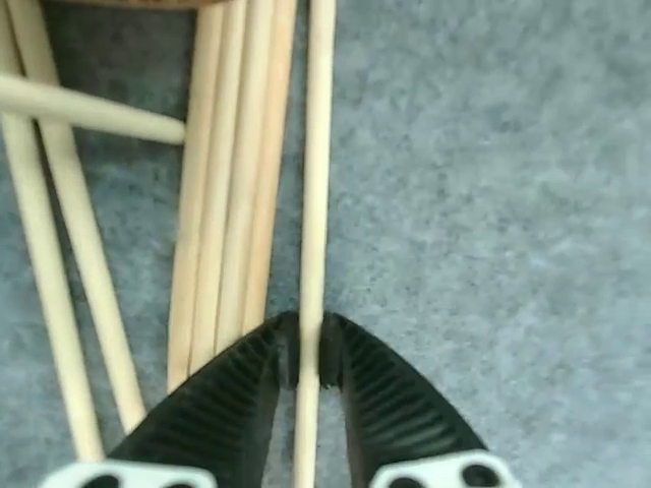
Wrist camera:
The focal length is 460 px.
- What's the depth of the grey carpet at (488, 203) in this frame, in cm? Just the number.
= 10.8
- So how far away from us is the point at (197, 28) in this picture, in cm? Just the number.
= 9.4
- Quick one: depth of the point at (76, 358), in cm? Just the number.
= 11.0
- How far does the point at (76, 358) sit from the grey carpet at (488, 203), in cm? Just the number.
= 10.4
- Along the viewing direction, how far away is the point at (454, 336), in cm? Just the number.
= 11.6
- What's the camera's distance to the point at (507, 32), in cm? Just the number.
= 9.8
